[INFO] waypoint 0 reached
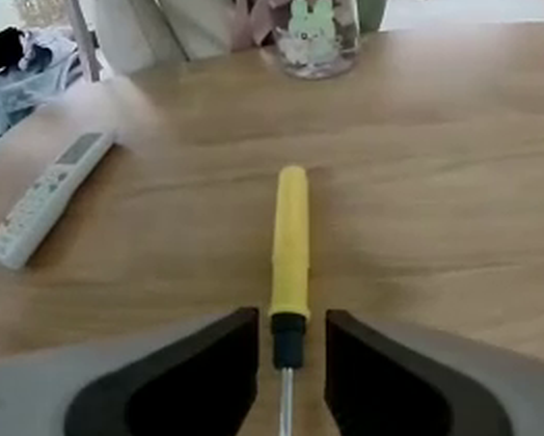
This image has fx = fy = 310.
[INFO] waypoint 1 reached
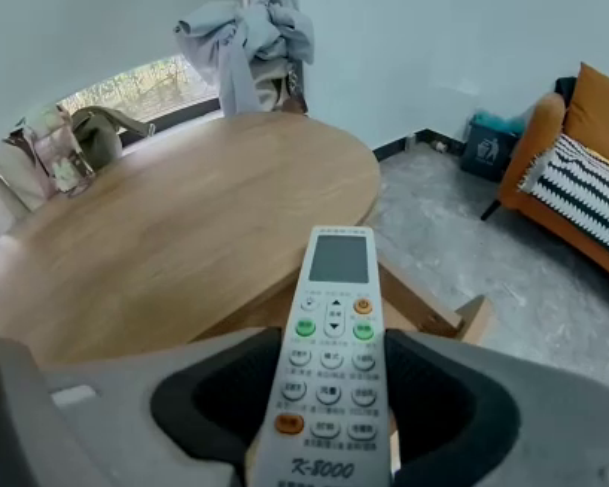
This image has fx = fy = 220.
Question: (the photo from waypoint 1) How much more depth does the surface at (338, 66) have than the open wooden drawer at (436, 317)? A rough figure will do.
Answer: 414 mm.

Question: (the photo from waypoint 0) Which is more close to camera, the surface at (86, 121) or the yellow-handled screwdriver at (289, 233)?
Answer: The yellow-handled screwdriver at (289, 233).

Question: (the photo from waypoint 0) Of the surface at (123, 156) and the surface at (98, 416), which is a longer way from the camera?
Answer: The surface at (123, 156).

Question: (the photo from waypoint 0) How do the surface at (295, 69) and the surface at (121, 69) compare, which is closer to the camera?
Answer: The surface at (295, 69).

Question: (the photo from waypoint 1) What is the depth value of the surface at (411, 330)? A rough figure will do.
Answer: 259 mm.

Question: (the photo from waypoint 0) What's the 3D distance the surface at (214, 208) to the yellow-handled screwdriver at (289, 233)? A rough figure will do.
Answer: 65 mm.

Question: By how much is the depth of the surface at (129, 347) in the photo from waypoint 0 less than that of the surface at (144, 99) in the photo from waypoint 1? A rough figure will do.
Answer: 573 mm.

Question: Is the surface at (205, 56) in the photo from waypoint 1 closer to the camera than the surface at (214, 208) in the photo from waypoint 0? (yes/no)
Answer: No.

